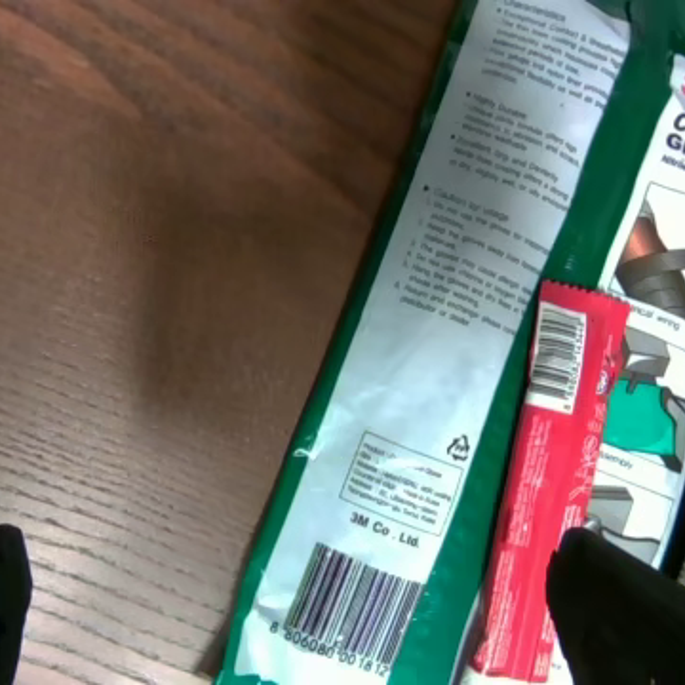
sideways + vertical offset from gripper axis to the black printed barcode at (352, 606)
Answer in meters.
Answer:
right: 0.022m and down: 0.086m
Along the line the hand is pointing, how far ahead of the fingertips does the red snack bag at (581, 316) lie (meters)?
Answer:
around 0.109m
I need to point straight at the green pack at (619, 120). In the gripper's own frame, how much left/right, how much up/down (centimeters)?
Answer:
right: 11.0cm and up: 4.9cm
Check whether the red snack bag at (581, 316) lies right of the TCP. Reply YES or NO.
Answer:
YES
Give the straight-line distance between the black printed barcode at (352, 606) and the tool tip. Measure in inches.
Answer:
around 4.3in
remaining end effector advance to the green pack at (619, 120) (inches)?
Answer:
around 5.6in
